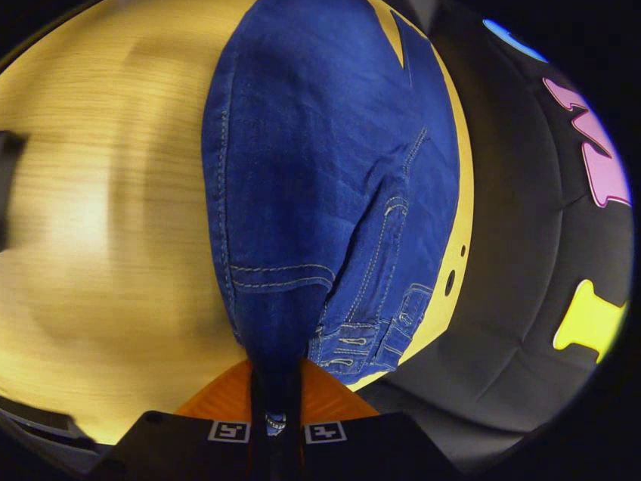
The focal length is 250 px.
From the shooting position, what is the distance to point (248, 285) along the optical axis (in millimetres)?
117

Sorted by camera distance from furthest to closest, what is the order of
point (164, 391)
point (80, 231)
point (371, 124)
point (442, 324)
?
point (442, 324)
point (371, 124)
point (164, 391)
point (80, 231)

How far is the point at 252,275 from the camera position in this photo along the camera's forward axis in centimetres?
11.8

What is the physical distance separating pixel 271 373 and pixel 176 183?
0.122 metres

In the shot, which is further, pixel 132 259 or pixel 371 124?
pixel 371 124

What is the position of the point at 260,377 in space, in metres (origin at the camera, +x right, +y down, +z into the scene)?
(-0.027, 0.080, 0.103)

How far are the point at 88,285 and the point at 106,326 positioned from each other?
2.6 centimetres

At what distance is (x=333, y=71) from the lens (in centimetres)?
14.5

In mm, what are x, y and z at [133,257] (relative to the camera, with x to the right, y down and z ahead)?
(-86, 8, 88)

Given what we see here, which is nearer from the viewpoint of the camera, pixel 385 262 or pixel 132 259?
pixel 132 259

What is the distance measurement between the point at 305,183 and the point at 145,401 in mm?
186

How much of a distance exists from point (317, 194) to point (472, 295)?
0.503 meters

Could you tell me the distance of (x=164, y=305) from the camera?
100mm

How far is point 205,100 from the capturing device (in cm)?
10.0

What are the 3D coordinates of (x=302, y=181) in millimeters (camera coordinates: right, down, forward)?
(-9, -38, 134)

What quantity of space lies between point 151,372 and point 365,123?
0.252 metres

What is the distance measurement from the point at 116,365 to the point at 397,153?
0.942 ft

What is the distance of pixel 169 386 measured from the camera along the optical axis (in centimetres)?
10.1

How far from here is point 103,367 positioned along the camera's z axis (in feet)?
0.242

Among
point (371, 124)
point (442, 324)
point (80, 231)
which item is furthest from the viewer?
point (442, 324)

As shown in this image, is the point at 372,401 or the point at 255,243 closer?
the point at 255,243

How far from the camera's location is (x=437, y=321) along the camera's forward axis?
17.02 inches

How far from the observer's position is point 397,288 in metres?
0.247
